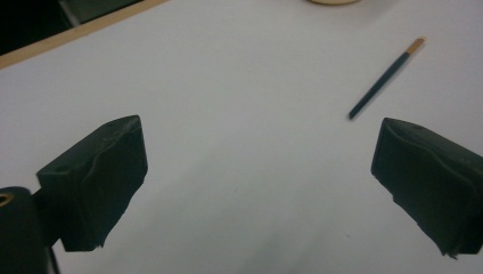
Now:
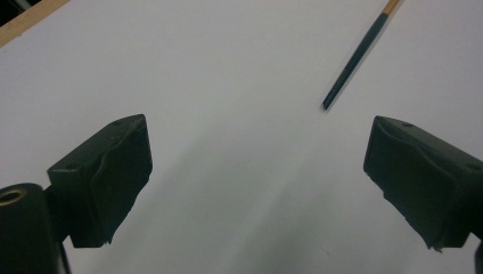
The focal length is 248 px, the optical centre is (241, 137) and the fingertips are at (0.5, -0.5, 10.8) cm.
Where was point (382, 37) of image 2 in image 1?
[404, 70]
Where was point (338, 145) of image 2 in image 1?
[362, 149]
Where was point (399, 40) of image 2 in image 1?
[420, 73]
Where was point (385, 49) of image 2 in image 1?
[407, 79]
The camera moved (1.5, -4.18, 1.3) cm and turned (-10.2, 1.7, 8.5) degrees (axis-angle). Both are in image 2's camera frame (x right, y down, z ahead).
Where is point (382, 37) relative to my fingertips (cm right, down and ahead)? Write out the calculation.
Same point in image 1: (404, 70)
Lens distortion: small
With the camera's turn undone = (404, 70) rotated by (10.2, -1.7, -8.5) degrees = (390, -3)
Parallax in y = -3 - 37 = -40 px
Pixels from centre = -3 - 137 = -140 px
Depth = (focal length × move down - pixels from centre × move ahead) / parallax = (248 × (-4.18) - (-140) × 1.3) / (-40) = (-1036.64 - (-182)) / (-40) = -854.64 / (-40) = 21.4 cm
Right of the camera ≈ 12.3 cm
Down from the camera ≈ -8.7 cm
From the fingertips = (right, down, depth) - fingertips = (12.3, -8.7, 21.4) - (0.5, -0.5, 10.8) = (11.8, -8.2, 10.6) cm
Would closing now pinch that exact spot? no
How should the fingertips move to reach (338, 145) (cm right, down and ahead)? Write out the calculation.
Same point in image 1: (362, 149)
Lens distortion: small
With the camera's turn undone = (362, 149) rotated by (10.2, -1.7, -8.5) degrees = (352, 87)
Parallax in y = 87 - 145 = -58 px
Pixels from centre = 87 - 137 = -50 px
Depth = (focal length × move down - pixels from centre × move ahead) / parallax = (248 × (-4.18) - (-50) × 1.3) / (-58) = (-1036.64 - (-65)) / (-58) = -971.64 / (-58) = 16.8 cm
Right of the camera = (x - centre x) × depth / focal length = (338 - 241) × 16.8 / 248 = 6.6 cm
Down from the camera = (y - centre y) × depth / focal length = (145 - 137) × 16.8 / 248 = 0.5 cm
From the fingertips = (right, down, depth) - fingertips = (6.6, 0.5, 16.8) - (0.5, -0.5, 10.8) = (6.1, 1.0, 6.0) cm
Would closing now pinch that exact spot? no
